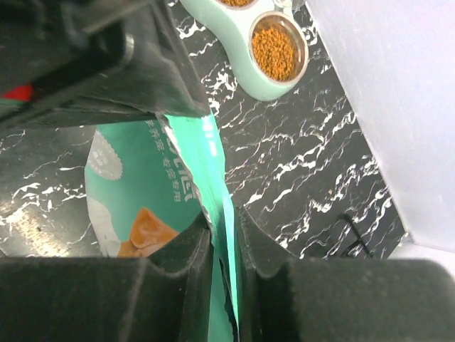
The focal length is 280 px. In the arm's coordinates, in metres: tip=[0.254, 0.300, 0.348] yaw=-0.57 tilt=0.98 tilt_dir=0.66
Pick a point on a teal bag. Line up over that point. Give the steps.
Teal bag: pixel (152, 170)
Where the gripper would land: (133, 193)
Offset right in the image ≈ -0.028 m (as if seen from straight overhead; perspective puts the point's pixel right of the landing spot)
Offset up in the image ≈ 0.023 m
Image right, in the arm's axes = (cos(yaw), sin(yaw)) = (cos(-0.57), sin(-0.57)) = (0.842, -0.540)
Image up, in the arm's axes = (-sin(yaw), cos(yaw)) = (0.540, 0.842)
Move = offset right * image right + offset up * image up = -0.028 * (0.842, -0.540) + 0.023 * (0.540, 0.842) = (-0.011, 0.034) m
Goal = tip + move = (0.254, 0.300) + (-0.011, 0.034) = (0.243, 0.334) m
Length of the move = sqrt((-0.011)^2 + 0.034^2) = 0.036 m
Lined up already (within 0.02 m)? 0.036 >= 0.02, so no
